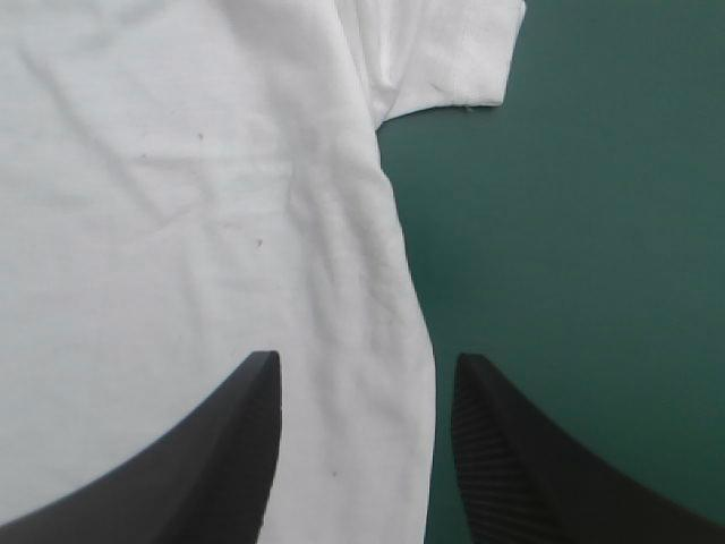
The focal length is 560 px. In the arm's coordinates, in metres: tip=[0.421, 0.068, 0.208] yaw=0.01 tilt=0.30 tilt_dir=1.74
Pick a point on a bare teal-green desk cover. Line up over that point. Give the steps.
Bare teal-green desk cover: pixel (562, 210)
Where the gripper would land: (377, 298)
Error right in the picture ~ 0.080 m
Error up in the picture ~ 0.041 m
Picture right, in the arm's axes = (cos(yaw), sin(yaw)) = (cos(0.01), sin(0.01)) = (1.000, 0.010)
Picture up, in the arm's axes = (-sin(yaw), cos(yaw)) = (-0.010, 1.000)
Move = error right * picture right + error up * picture up = 0.080 * (1.000, 0.010) + 0.041 * (-0.010, 1.000) = (0.080, 0.042) m
Goal = tip + move = (0.421, 0.068) + (0.080, 0.042) = (0.501, 0.110) m
Distance to move = sqrt(0.080**2 + 0.042**2) = 0.090 m
Already lined up (within 0.02 m)? 0.090 >= 0.02, so no
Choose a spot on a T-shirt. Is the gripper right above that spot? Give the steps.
T-shirt: pixel (199, 218)
Where the gripper would land: (377, 298)
Error right in the picture ~ -0.081 m
Error up in the picture ~ 0.035 m
Picture right, in the arm's axes = (cos(yaw), sin(yaw)) = (cos(0.01), sin(0.01)) = (1.000, 0.010)
Picture up, in the arm's axes = (-sin(yaw), cos(yaw)) = (-0.010, 1.000)
Move = error right * picture right + error up * picture up = -0.081 * (1.000, 0.010) + 0.035 * (-0.010, 1.000) = (-0.081, 0.034) m
Goal = tip + move = (0.421, 0.068) + (-0.081, 0.034) = (0.340, 0.102) m
Distance to move = sqrt((-0.081)**2 + 0.034**2) = 0.088 m
Lined up (within 0.02 m)? 0.088 >= 0.02, so no
